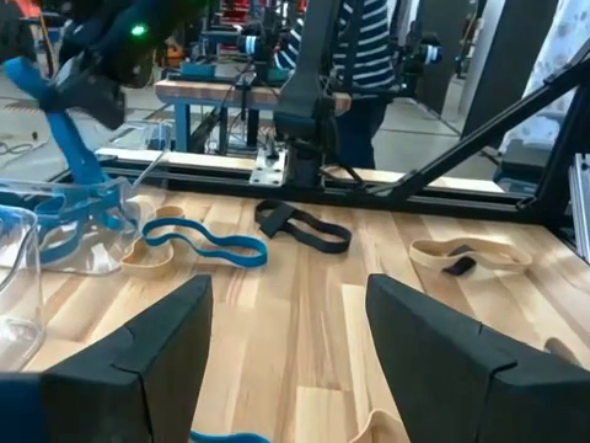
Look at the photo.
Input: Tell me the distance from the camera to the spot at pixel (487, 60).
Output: 358.9 cm.
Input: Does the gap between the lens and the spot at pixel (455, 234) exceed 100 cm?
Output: No.
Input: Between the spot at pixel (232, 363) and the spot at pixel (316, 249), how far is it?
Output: 20.8 cm.
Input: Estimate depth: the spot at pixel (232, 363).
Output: 31.6 cm.
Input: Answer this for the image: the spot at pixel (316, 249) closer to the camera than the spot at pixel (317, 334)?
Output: No.
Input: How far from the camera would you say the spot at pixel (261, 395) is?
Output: 29.3 cm.
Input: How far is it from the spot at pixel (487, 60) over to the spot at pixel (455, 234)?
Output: 362.4 cm.
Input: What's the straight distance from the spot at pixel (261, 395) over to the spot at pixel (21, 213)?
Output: 23.0 cm.
